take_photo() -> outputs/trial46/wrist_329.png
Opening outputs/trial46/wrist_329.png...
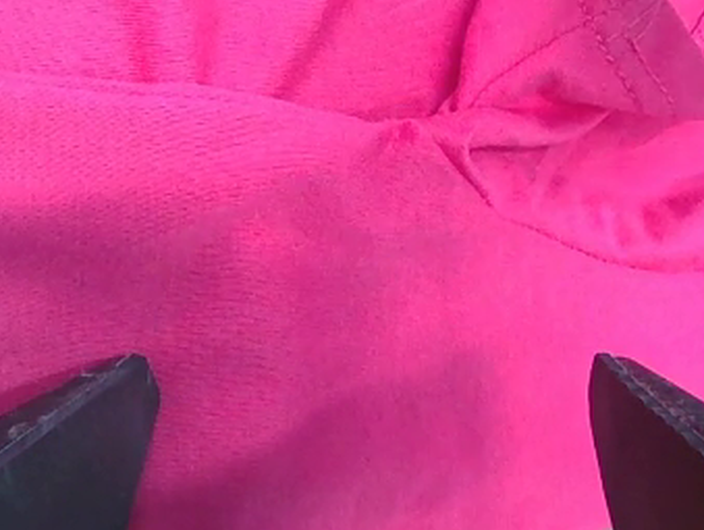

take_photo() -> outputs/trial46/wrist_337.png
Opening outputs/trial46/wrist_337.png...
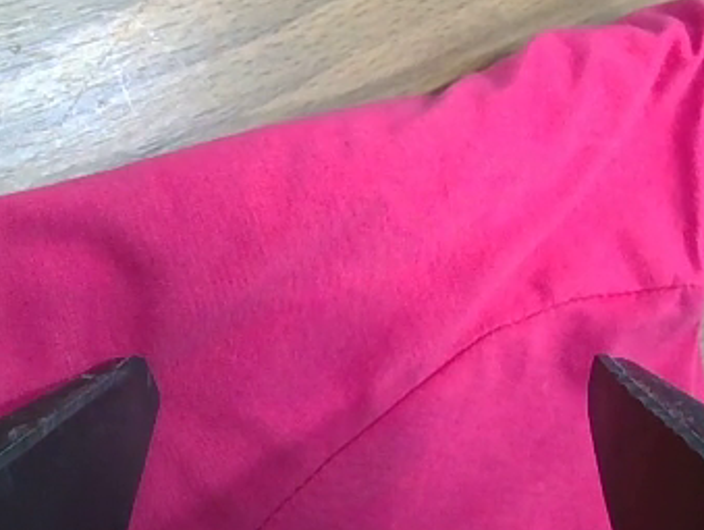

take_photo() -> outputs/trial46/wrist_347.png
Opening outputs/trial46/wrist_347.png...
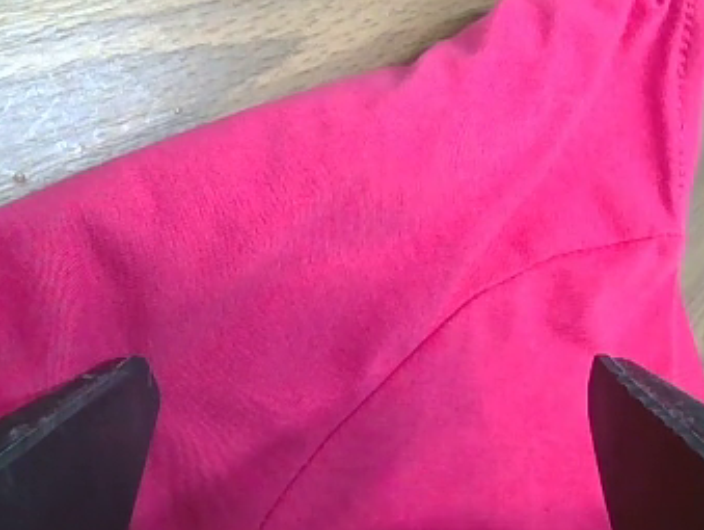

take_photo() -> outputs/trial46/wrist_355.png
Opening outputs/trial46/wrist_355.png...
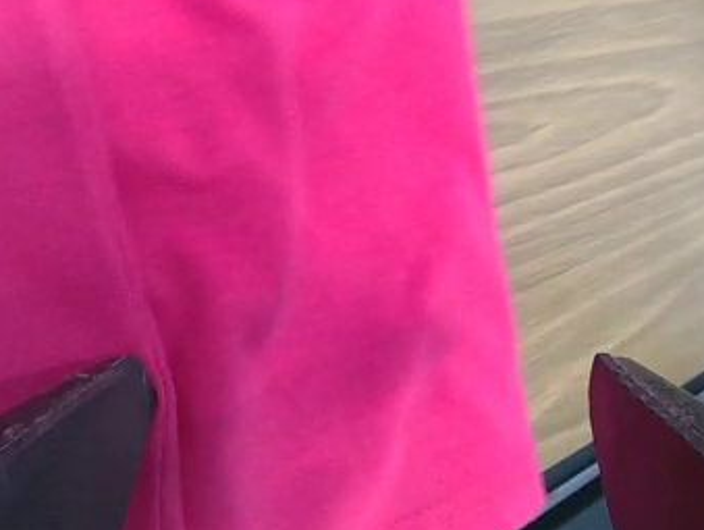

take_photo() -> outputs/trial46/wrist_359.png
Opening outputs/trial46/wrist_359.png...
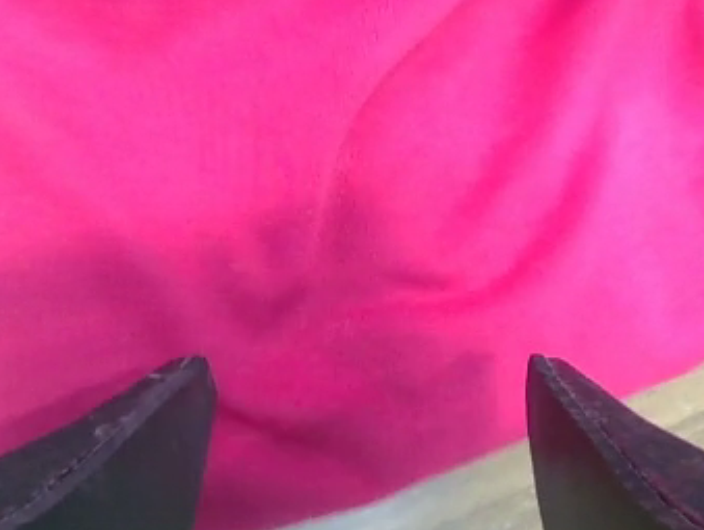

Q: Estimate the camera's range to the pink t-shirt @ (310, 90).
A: 17.3 cm
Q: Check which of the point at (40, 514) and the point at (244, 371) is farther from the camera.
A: the point at (244, 371)
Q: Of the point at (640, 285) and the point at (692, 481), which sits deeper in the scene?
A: the point at (640, 285)
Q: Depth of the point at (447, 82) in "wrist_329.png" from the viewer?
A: 19.1 cm
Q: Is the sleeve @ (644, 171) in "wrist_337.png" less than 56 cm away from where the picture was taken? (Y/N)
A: Y
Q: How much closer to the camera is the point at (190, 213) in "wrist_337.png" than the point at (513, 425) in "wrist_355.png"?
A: 6.9 cm
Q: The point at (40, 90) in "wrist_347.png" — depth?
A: 14.7 cm
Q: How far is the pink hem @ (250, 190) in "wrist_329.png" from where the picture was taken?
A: 16.3 cm
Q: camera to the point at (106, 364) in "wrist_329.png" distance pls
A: 14.2 cm
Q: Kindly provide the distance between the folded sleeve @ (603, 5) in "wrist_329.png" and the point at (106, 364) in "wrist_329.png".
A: 13.1 cm
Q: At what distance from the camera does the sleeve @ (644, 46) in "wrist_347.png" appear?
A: 22.5 cm
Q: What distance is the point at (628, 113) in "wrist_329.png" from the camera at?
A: 20.4 cm
